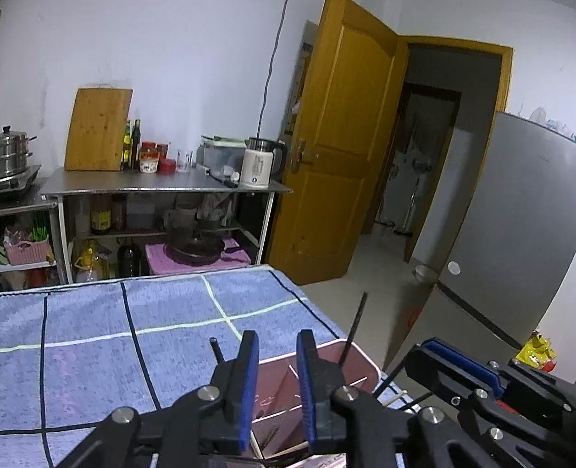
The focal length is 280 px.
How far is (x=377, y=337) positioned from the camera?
1.622m

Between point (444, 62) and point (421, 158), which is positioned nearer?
point (444, 62)

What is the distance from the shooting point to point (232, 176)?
1385mm

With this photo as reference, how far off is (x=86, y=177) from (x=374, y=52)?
5.815 ft

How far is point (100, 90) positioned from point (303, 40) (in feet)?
4.186

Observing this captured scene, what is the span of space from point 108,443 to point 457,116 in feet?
10.606

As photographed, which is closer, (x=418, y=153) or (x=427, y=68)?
(x=427, y=68)

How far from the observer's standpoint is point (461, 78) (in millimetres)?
2232

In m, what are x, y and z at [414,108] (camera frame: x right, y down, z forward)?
(1.608, -1.639, 3.101)

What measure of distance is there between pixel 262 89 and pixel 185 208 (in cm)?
87.2

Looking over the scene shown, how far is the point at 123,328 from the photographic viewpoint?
38.2cm

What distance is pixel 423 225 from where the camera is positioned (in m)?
2.881

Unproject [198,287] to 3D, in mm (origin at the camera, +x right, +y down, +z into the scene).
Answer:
(-177, 104, 534)

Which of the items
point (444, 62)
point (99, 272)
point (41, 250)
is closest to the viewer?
point (41, 250)

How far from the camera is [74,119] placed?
3.404ft

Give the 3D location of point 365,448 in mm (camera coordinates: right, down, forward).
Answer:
(19, 50, 50)

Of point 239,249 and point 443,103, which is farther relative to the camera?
point 443,103

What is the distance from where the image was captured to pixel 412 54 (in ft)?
8.744

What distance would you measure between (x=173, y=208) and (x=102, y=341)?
4.164 ft

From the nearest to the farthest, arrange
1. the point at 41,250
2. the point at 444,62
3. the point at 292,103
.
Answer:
the point at 41,250 < the point at 292,103 < the point at 444,62

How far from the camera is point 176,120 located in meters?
1.392

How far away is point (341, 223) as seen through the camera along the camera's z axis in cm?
198.5

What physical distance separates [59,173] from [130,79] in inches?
23.55
